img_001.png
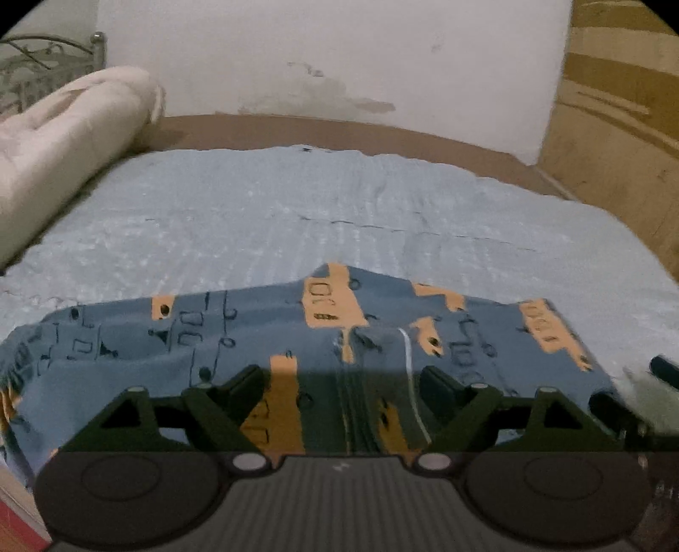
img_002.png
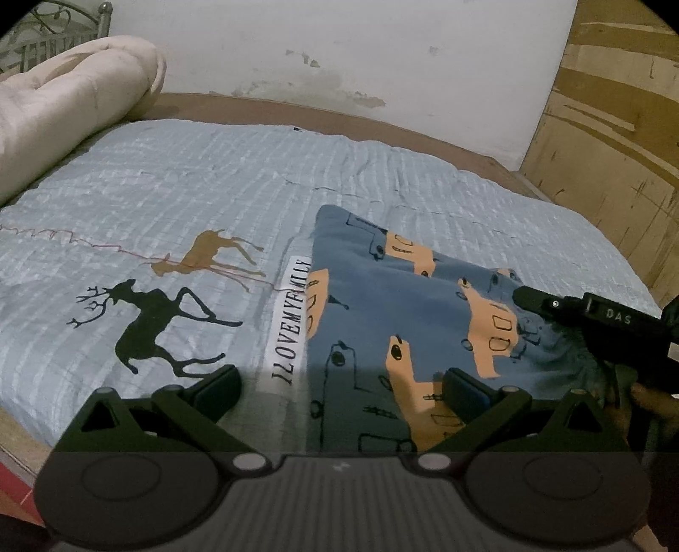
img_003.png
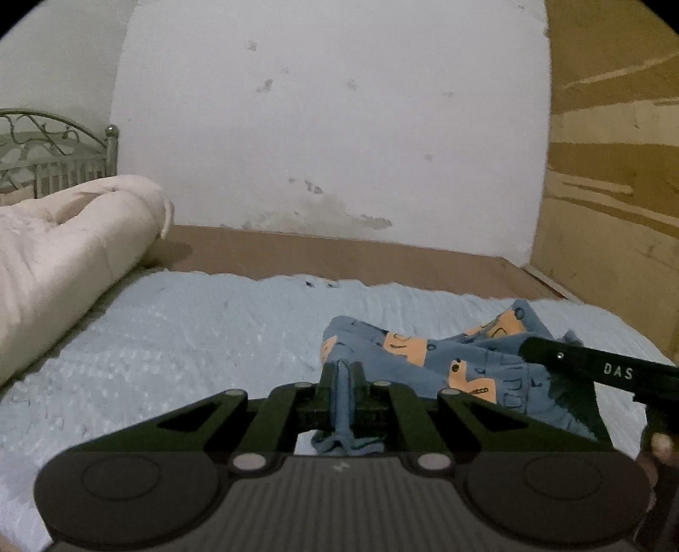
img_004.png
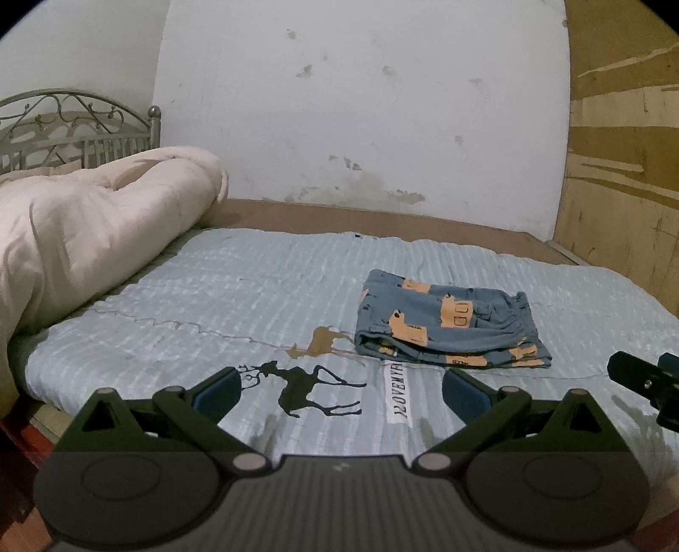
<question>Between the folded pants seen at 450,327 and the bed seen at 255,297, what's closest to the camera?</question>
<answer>the folded pants</answer>
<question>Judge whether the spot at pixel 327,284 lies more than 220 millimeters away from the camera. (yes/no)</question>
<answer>yes</answer>
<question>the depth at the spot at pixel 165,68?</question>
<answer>~1279 millimeters</answer>
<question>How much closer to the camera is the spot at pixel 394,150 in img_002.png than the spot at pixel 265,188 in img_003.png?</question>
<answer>789 millimeters</answer>
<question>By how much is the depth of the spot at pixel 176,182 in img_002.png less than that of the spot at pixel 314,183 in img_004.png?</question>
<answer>1172 millimeters</answer>
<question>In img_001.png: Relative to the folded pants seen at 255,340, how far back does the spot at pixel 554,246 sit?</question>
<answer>~188 millimeters</answer>
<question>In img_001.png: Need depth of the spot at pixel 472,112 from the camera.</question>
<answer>~1119 millimeters</answer>
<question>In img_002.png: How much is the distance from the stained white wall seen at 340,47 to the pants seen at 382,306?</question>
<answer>~1339 millimeters</answer>
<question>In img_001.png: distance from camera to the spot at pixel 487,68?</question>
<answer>~974 millimeters</answer>
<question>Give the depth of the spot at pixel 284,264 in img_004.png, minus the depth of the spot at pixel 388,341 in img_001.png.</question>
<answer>352 millimeters</answer>
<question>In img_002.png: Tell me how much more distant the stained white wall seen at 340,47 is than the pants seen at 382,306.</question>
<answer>~839 millimeters</answer>
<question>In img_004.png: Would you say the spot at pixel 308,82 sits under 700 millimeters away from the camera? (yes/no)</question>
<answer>no</answer>
